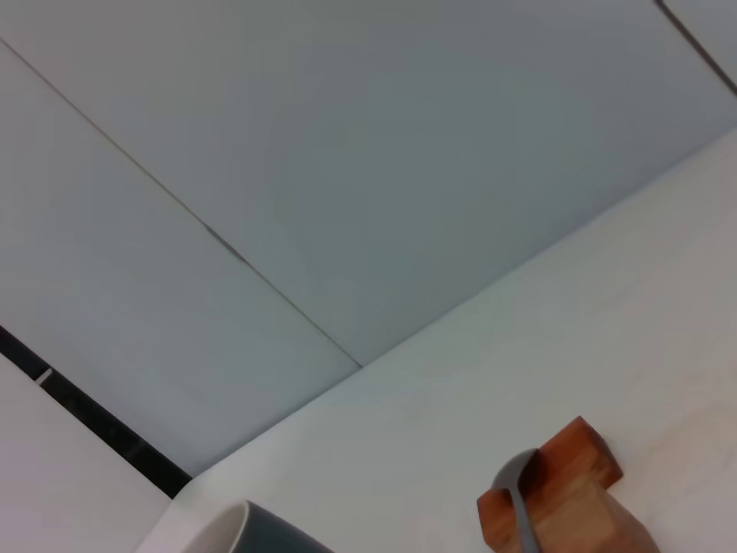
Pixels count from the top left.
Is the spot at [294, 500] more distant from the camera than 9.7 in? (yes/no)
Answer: yes
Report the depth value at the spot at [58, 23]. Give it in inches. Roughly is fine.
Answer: 23
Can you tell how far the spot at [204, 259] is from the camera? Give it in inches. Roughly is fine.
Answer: 27
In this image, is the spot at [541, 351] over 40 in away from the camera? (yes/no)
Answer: no
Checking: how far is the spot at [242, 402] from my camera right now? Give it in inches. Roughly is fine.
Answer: 31
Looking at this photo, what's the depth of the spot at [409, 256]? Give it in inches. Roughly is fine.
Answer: 23
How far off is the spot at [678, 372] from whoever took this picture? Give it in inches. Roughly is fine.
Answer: 12
